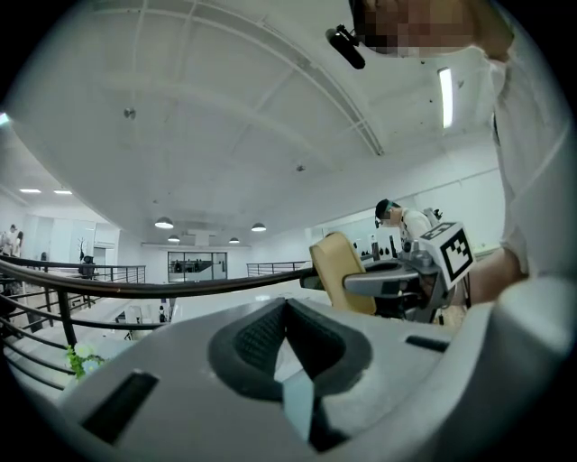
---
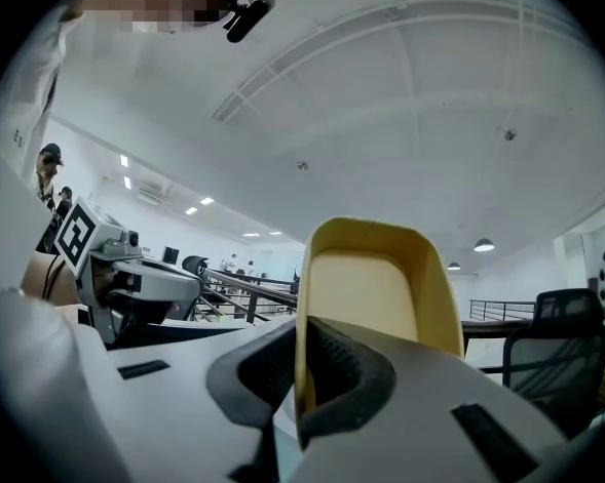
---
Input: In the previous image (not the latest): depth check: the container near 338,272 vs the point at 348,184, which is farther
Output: It's the point at 348,184.
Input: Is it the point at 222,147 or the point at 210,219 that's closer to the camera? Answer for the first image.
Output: That's the point at 222,147.
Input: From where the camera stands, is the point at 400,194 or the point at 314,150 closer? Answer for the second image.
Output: Closer: the point at 314,150
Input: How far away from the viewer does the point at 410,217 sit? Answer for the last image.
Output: About 3.85 meters.
